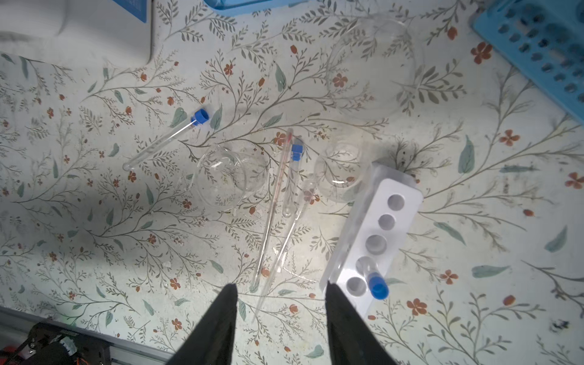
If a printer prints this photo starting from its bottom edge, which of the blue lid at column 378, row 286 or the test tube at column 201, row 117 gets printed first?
the blue lid
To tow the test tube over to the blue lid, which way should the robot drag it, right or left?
right
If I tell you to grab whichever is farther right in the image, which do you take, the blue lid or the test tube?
the blue lid
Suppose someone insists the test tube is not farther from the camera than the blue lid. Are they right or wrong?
wrong
